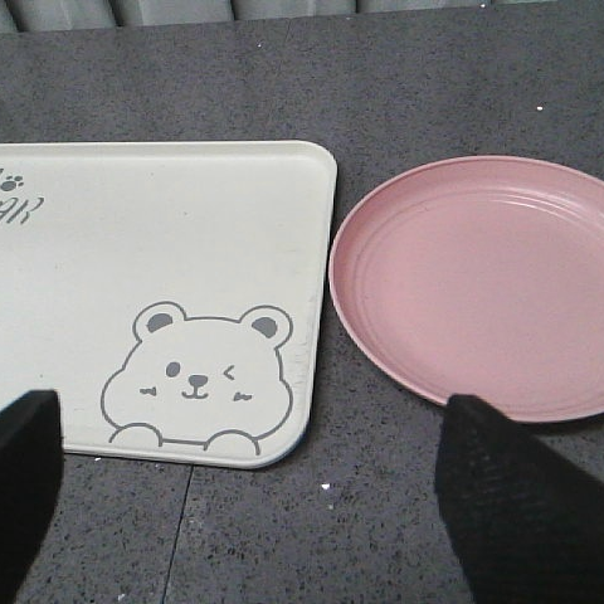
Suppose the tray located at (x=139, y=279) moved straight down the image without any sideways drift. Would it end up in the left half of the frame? yes
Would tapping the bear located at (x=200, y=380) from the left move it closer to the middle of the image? yes
